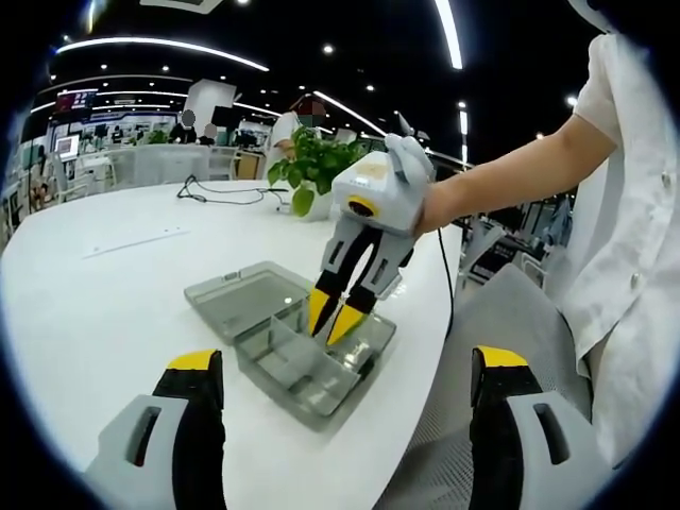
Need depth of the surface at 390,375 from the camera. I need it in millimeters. 245 mm.
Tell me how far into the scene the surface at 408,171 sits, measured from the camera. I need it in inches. 6.2 in.
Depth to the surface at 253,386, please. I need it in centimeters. 18.5 cm.
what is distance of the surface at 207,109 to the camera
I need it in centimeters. 356.1 cm.
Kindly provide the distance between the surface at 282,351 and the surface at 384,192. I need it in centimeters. 20.4 cm.
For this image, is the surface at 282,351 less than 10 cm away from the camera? No.
